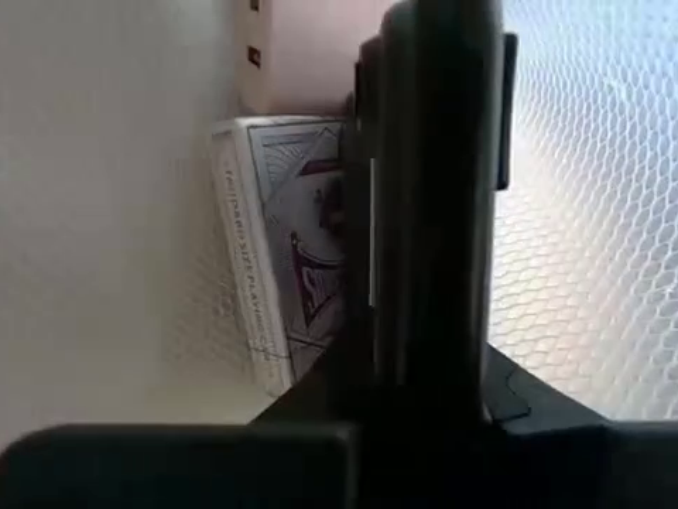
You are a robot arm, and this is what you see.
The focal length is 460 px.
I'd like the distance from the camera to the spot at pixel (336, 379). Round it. 7 centimeters
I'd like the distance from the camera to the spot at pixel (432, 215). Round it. 5 centimeters
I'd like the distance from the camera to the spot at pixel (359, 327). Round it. 9 centimeters
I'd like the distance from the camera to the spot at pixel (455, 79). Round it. 5 centimeters
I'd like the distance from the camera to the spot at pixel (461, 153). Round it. 5 centimeters
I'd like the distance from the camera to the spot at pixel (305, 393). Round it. 7 centimeters
